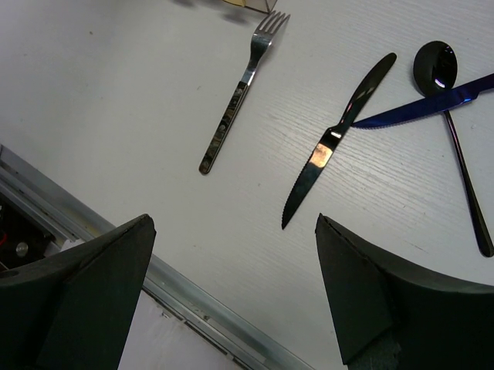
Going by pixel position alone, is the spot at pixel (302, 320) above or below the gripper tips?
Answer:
In the photo, the spot at pixel (302, 320) is below the gripper tips.
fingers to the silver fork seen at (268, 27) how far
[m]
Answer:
Measured at the fingertips, my distance to the silver fork seen at (268, 27) is 0.286 m.
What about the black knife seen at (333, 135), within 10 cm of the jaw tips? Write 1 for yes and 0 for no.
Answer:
0
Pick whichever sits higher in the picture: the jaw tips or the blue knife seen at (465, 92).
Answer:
In the picture, the blue knife seen at (465, 92) appears higher than the jaw tips.
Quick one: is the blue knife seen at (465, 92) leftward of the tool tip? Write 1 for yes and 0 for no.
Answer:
0
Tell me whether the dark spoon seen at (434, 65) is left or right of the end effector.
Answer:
The dark spoon seen at (434, 65) lies to the gripper's right.
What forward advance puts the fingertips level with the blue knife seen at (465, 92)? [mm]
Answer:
The forward offset of the blue knife seen at (465, 92) from the gripper's fingertips along the tool axis is 175 mm.
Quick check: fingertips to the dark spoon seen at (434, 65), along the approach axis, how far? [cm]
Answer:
Counting only the direction the gripper points, the dark spoon seen at (434, 65) is ahead of the jaw tips by 19.5 cm.
